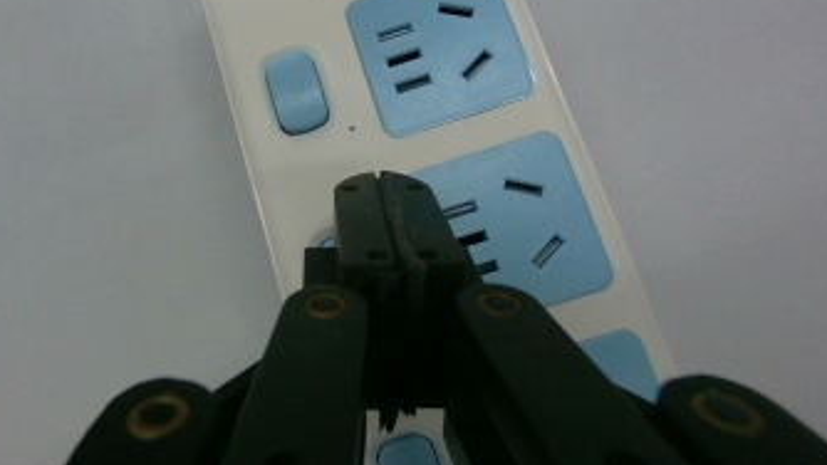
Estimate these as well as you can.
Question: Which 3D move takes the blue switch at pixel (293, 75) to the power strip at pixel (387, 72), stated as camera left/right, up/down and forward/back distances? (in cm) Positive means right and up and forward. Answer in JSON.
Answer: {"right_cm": 2.1, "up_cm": 0.0, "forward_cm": -0.2}

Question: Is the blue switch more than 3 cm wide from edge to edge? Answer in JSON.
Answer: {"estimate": false}

